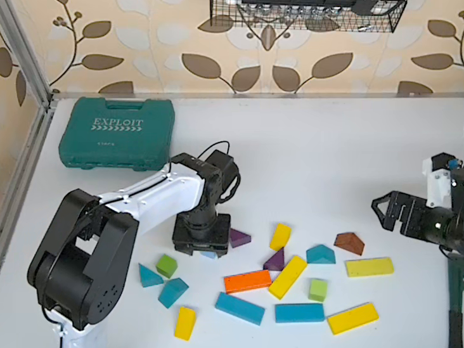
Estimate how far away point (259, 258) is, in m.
0.934
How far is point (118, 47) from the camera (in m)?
1.142
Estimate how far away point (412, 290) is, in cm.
89.6
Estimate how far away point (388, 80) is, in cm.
122.6
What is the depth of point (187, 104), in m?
1.220
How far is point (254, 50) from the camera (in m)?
1.150
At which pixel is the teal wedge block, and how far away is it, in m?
(173, 291), 0.879 m
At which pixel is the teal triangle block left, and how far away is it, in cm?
(148, 279), 89.6 cm
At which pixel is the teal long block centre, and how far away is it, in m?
(295, 311), 0.874 m
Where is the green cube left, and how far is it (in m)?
(167, 266), 0.925 m
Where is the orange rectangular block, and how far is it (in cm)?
(244, 281), 90.8 cm
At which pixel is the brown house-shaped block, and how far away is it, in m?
(350, 241), 0.945 m
